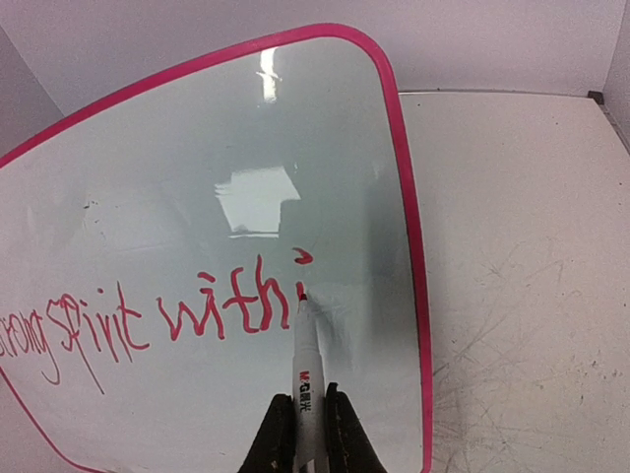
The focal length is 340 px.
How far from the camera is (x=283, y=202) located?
0.142m

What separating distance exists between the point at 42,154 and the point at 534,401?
1.273ft

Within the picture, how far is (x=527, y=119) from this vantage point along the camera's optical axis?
390 mm

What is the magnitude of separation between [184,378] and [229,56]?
17.0cm

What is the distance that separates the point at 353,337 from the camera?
15.8 cm

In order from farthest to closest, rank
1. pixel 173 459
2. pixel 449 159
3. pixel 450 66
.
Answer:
pixel 450 66 → pixel 449 159 → pixel 173 459

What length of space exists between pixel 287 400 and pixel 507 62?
56.2cm

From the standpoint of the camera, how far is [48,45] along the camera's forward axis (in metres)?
0.494

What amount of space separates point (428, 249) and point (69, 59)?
766 mm

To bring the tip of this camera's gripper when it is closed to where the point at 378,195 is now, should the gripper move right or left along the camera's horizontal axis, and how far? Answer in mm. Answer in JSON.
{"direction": "right", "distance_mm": 27}

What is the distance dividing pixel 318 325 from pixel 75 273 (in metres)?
0.142

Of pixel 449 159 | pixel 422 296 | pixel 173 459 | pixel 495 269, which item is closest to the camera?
pixel 422 296

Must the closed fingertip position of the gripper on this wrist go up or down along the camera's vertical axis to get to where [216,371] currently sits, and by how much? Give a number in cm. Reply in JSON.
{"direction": "down", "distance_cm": 2.2}

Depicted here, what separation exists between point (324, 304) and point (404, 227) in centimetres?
5.0

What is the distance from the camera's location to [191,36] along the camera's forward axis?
484 mm

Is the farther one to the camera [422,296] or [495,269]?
[495,269]

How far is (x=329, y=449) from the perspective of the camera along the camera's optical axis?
72 millimetres

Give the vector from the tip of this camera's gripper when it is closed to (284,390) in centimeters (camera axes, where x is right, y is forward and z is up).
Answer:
(-1.5, 7.7, -3.2)

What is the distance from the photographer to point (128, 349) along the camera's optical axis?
17.5 cm

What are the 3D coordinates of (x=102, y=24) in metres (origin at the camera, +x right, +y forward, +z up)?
(-0.379, 0.460, 0.392)

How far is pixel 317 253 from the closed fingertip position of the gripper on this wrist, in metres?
0.069

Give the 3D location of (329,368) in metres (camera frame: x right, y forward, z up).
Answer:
(0.011, 0.164, -0.067)

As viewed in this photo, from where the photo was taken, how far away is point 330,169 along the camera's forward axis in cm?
13.6

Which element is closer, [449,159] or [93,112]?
[93,112]

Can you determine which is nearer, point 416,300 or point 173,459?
point 416,300

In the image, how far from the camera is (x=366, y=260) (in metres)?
0.146

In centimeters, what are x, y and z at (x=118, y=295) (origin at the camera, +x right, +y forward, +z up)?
(-10.4, 16.5, -3.2)
